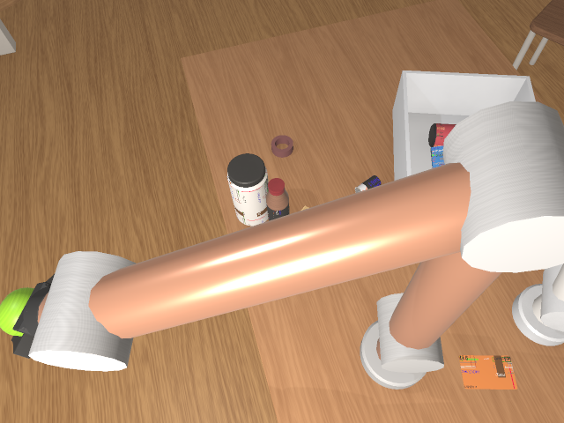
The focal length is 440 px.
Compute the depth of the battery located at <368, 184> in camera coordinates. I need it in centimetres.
91.4 cm

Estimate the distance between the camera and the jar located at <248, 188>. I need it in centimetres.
78.6 cm

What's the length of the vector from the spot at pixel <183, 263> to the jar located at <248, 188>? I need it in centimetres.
41.8 cm

